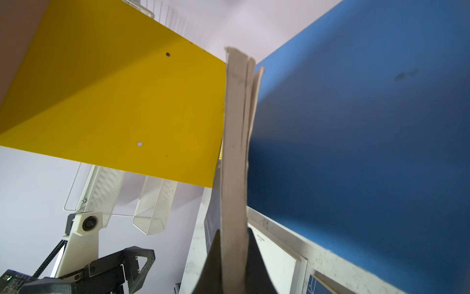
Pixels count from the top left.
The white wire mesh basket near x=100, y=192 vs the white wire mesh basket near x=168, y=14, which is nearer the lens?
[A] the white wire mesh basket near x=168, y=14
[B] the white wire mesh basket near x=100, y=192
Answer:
A
